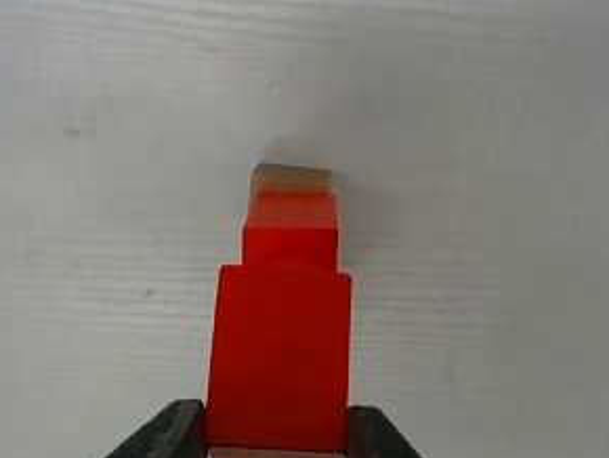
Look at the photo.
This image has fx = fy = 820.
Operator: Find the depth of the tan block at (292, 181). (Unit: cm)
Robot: 26.8 cm.
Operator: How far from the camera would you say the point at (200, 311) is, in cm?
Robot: 29.2 cm.
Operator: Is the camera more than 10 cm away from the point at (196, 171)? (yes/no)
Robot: Yes.
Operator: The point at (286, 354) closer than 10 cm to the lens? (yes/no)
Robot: No.
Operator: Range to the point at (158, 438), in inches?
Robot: 4.8 in.
